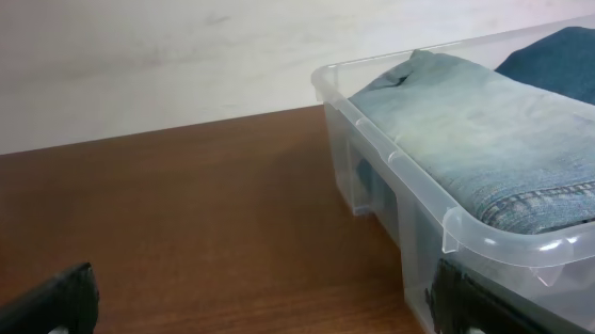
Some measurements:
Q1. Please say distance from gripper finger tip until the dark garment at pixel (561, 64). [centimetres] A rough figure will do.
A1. 37 centimetres

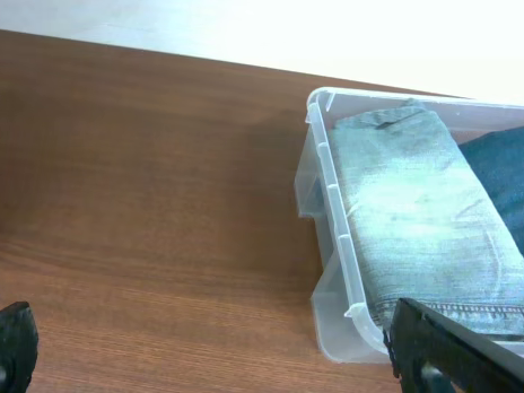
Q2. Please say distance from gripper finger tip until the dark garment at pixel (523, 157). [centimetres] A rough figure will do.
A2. 44 centimetres

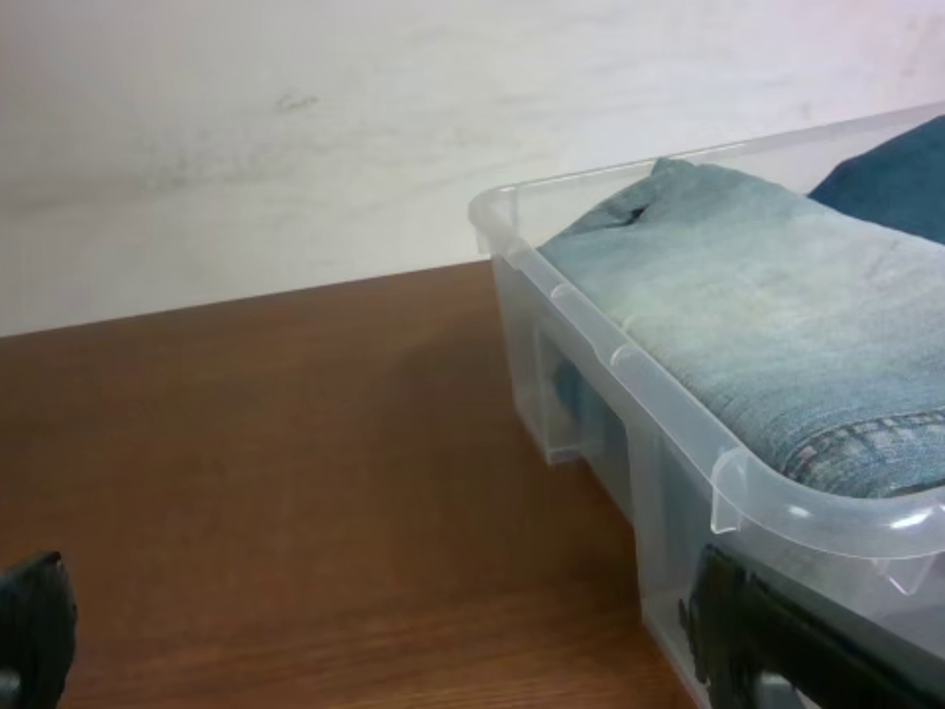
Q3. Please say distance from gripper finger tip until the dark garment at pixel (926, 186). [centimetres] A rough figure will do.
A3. 37 centimetres

